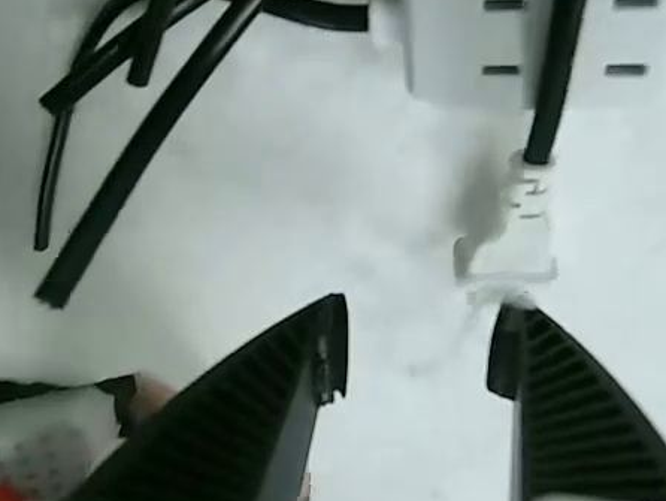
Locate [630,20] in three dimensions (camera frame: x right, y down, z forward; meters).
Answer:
(0.050, -0.039, 0.111)

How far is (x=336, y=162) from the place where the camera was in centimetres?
16.0

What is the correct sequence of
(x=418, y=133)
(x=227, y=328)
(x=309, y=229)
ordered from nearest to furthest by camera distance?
(x=418, y=133), (x=309, y=229), (x=227, y=328)

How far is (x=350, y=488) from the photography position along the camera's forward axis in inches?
9.30

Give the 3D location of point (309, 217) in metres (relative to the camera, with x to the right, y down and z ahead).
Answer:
(-0.006, -0.008, 0.172)

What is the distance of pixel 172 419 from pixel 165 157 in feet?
0.281

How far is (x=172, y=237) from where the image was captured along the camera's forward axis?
0.184 m

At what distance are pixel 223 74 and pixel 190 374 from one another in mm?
103

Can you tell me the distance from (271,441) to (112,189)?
2.18 inches

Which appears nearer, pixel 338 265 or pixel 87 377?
pixel 338 265

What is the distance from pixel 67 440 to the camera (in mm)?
225

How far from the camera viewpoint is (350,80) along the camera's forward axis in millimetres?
147

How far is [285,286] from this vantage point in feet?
0.613

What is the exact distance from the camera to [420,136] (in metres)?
0.152

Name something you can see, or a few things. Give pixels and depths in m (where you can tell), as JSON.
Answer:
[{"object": "white socket", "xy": [539, 24], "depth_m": 0.115}, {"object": "small white two-prong plug", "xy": [508, 250]}]

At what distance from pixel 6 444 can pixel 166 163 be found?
0.122m

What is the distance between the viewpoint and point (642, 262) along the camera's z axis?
162 mm

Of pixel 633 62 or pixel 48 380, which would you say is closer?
pixel 633 62
